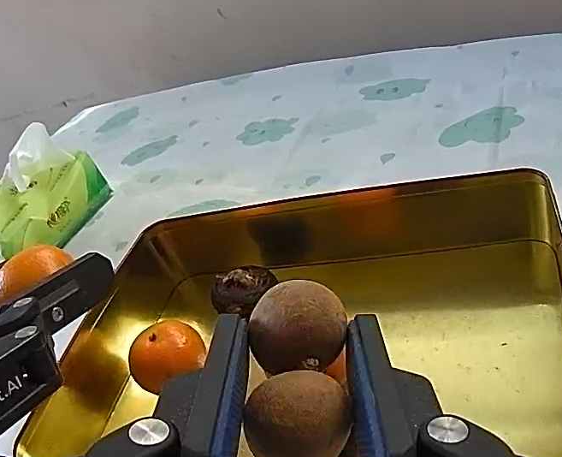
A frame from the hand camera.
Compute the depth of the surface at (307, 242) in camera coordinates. 0.304 meters or so.
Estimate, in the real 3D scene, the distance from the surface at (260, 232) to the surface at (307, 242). approx 0.028 meters
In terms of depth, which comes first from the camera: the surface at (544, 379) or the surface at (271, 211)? Looks like the surface at (544, 379).
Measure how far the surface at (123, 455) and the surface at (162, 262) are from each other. Best guess: 0.262 meters.
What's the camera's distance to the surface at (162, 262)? Close to 0.331 meters.
